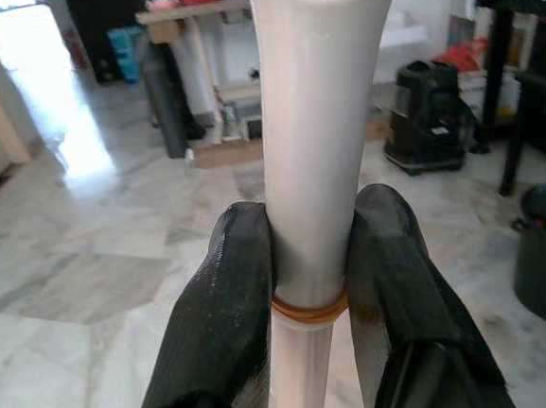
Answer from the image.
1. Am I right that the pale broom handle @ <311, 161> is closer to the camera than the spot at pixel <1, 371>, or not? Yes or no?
Yes.
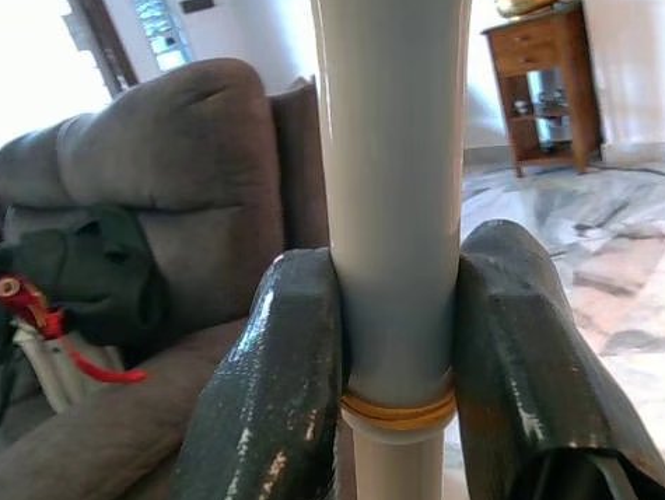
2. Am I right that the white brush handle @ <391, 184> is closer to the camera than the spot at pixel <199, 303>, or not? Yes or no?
Yes.
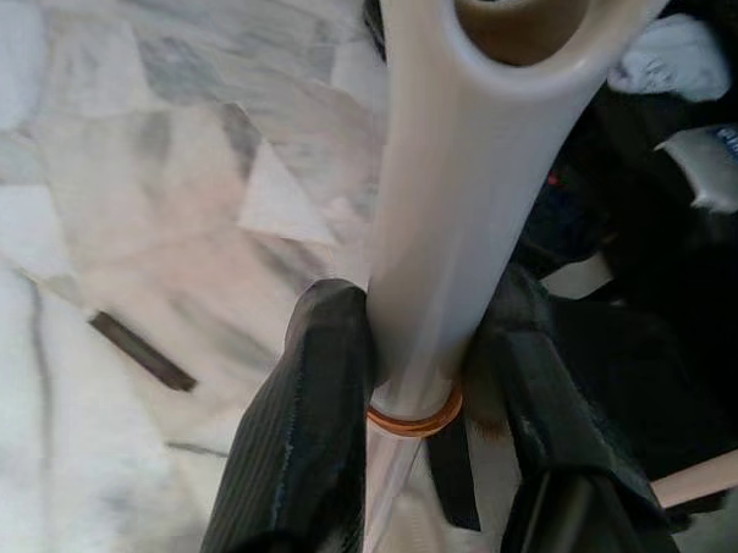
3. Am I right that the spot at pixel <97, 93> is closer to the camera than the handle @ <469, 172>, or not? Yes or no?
No.
